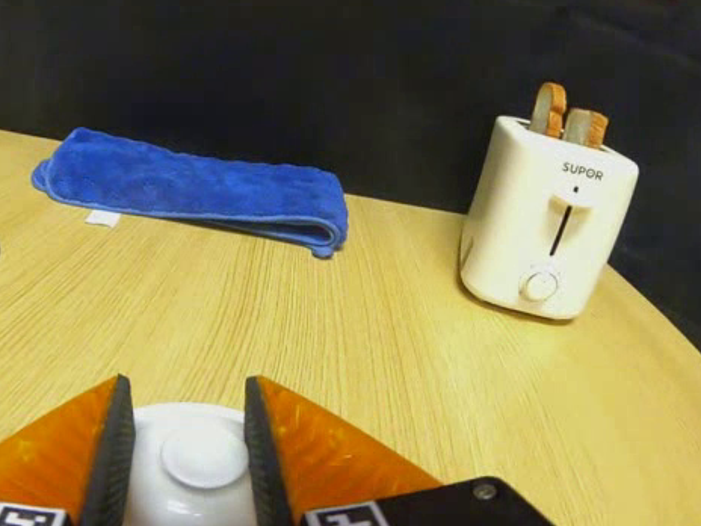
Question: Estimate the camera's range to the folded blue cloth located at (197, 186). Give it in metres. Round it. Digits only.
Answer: 0.48

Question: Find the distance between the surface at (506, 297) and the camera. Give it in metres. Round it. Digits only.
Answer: 0.41

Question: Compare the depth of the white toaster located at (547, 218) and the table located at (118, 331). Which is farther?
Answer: white toaster

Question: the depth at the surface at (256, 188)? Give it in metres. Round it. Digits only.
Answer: 0.50

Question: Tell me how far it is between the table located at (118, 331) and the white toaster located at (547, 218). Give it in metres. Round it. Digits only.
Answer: 0.33

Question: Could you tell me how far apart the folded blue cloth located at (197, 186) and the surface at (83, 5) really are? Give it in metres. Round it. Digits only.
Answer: 0.31

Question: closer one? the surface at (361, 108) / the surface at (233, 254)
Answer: surface at (233, 254)

